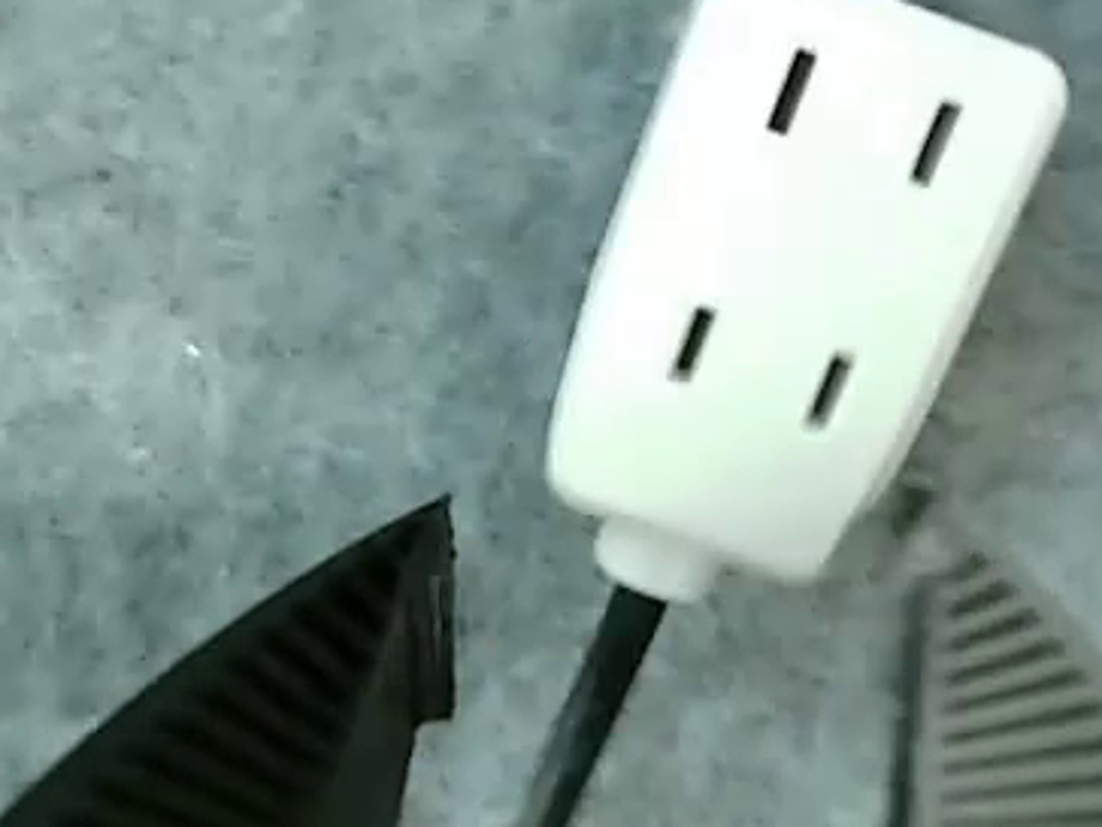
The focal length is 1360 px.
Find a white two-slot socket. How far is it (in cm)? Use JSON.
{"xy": [846, 146], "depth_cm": 10.7}
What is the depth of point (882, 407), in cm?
11.5
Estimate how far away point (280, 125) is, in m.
0.127
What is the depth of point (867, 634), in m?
0.158
